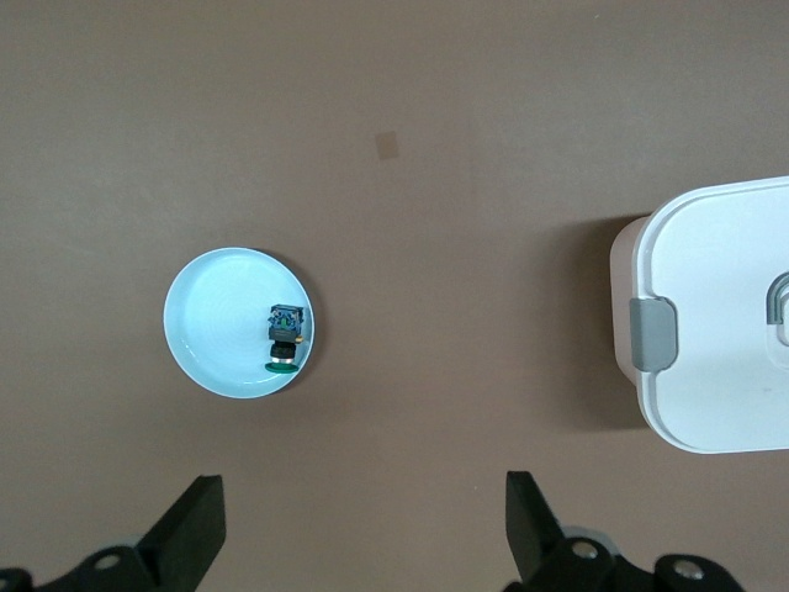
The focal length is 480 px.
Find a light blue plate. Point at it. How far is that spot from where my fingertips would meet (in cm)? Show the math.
Where the fingertips would meet: pixel (368, 482), depth ~ 16.4 cm
Light blue plate: pixel (220, 301), depth ~ 58.5 cm
Forward = object depth - fingertip depth = 58.5 - 16.4 = 42.1 cm
Right of the fingertips ~ -20.8 cm
Down from the fingertips ~ -6.2 cm
Total distance = sqrt(forward**2 + right**2 + down**2) = sqrt(42.1**2 + (-20.8)**2 + (-6.2)**2) = 47.4 cm
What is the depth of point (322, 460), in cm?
60.9
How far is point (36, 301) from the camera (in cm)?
60.2
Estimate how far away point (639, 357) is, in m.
0.418
